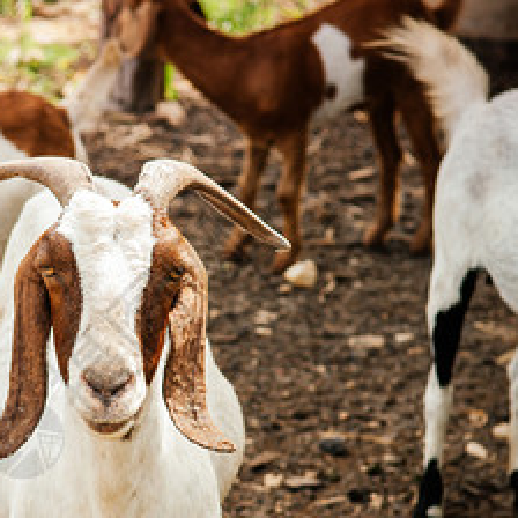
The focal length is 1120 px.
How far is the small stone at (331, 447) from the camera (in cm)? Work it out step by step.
Edge pixels: (318, 446), (348, 446)
Actual size ≈ 14.1 cm
Size in pixels = 348 - 318 = 30 px
Depth = focal length × actual size / size in pixels = 1120 × 14.1 / 30 = 526.4 cm
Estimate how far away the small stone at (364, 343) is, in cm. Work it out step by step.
Edge pixels: (347, 342), (385, 342)
Actual size ≈ 21.2 cm
Size in pixels = 385 - 347 = 38 px
Depth = focal length × actual size / size in pixels = 1120 × 21.2 / 38 = 624.8 cm
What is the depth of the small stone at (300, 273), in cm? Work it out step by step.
Edge pixels: (282, 275), (318, 275)
Actual size ≈ 21.3 cm
Size in pixels = 318 - 282 = 36 px
Depth = focal length × actual size / size in pixels = 1120 × 21.3 / 36 = 662.7 cm
